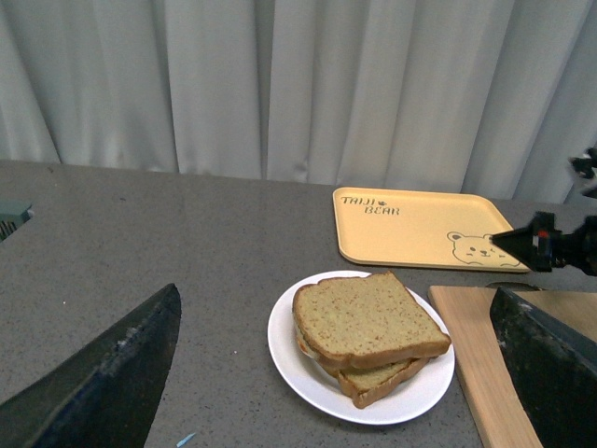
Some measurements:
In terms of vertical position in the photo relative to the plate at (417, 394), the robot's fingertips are further up.
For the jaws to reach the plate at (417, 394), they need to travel 10 cm to the right, 25 cm down and 15 cm forward.
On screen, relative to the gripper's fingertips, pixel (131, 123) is higher.
